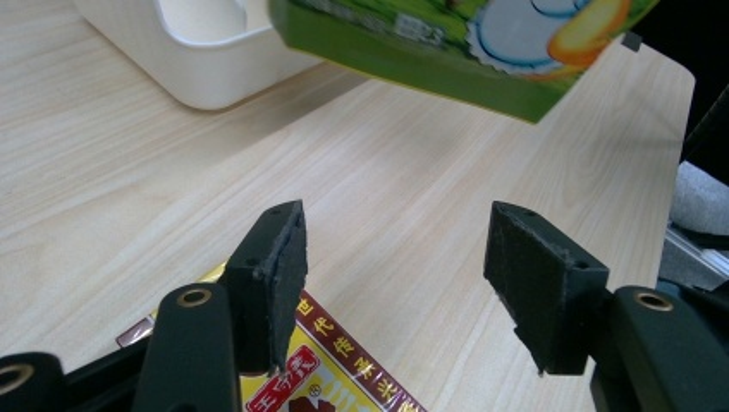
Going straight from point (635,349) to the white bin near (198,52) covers 19.4 centimetres.
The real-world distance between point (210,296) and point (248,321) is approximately 1.0 centimetres.
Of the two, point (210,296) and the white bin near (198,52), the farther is the white bin near (198,52).
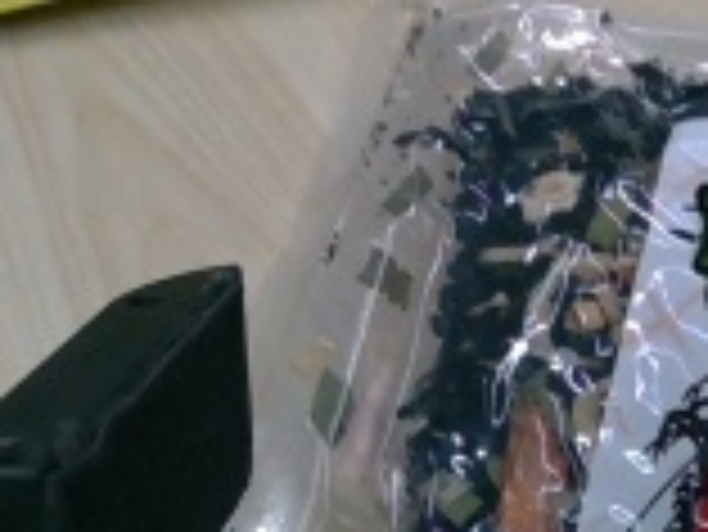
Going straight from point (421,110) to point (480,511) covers 8.2 centimetres.
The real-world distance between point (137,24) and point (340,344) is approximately 9.9 centimetres.
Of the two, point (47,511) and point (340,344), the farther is point (340,344).
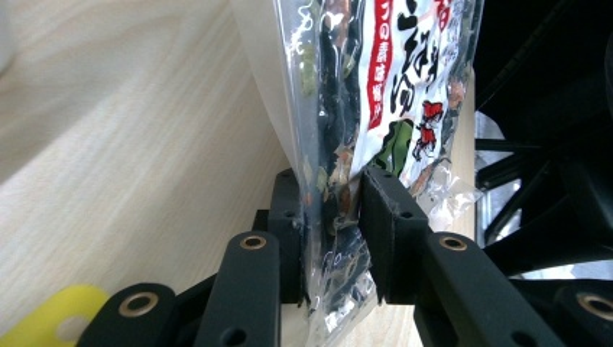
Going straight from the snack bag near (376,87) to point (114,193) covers 10.6 centimetres.
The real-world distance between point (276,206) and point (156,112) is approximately 9.3 centimetres.
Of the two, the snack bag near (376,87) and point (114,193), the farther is point (114,193).
